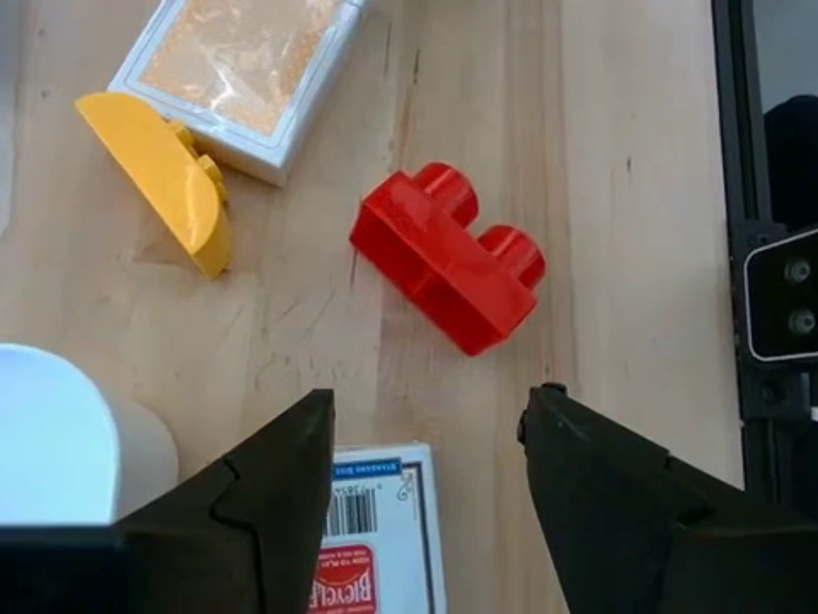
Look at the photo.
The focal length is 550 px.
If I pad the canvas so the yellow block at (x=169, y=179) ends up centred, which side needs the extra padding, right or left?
left
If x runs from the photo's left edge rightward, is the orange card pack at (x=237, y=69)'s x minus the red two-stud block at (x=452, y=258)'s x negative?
yes
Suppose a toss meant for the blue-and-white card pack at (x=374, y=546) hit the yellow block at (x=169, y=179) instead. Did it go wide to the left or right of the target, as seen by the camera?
left
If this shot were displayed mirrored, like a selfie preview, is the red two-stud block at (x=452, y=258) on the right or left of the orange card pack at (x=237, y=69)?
left
